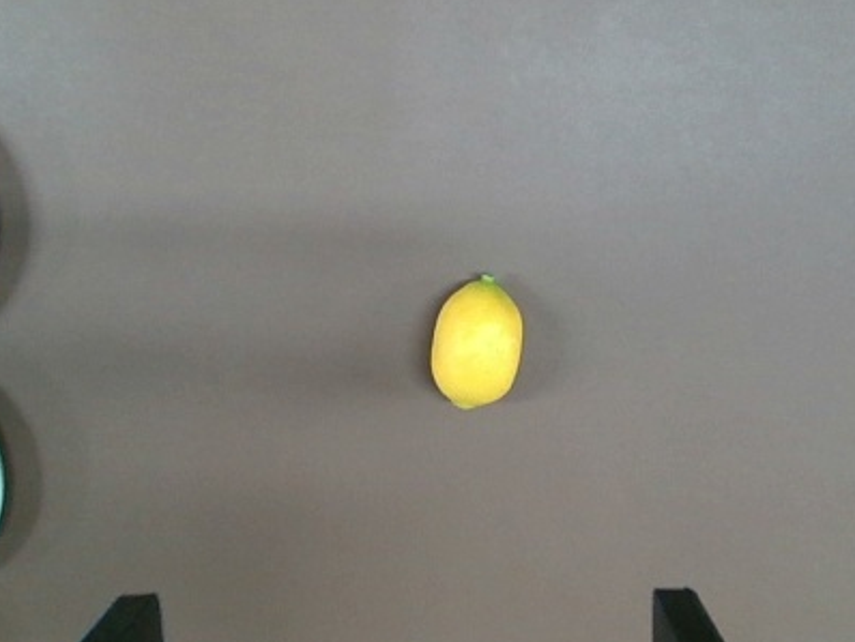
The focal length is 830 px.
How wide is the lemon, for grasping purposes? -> 2.3 inches
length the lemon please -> 3.4 inches
